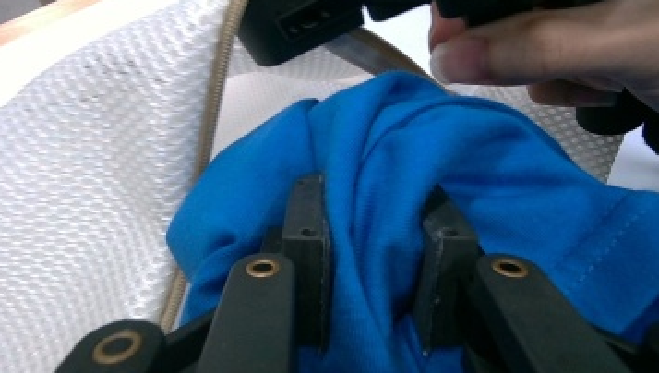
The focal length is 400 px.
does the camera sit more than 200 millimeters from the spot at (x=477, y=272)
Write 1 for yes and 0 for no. 0
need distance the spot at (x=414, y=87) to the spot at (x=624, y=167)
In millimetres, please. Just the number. 182
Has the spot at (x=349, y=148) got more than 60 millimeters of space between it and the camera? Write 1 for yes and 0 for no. 1
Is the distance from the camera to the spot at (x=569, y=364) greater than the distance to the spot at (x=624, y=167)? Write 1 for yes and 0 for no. 0
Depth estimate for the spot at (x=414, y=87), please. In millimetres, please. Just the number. 114
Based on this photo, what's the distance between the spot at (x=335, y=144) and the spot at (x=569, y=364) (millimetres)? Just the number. 62
